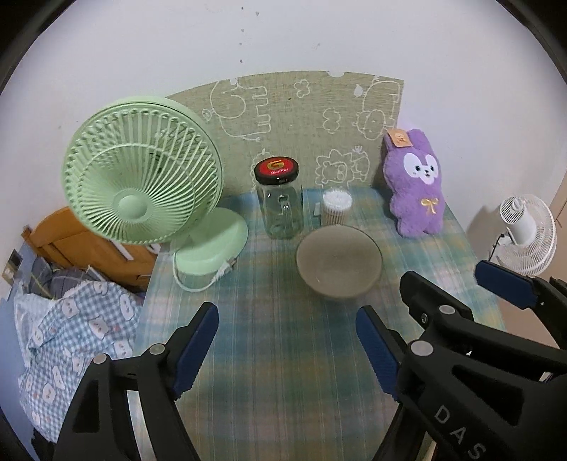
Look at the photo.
Prompt: the depth at the surface at x=246, y=78, in millimetres?
Response: 295

Prompt: the depth at the surface at x=233, y=102, in millimetres?
Response: 328

Prompt: the depth at the surface at x=246, y=264, in millimetres?
Response: 391

Prompt: the depth at the surface at x=399, y=92, in millimetres?
Response: 303

Prompt: the depth at the surface at x=330, y=72, in millimetres?
Response: 287

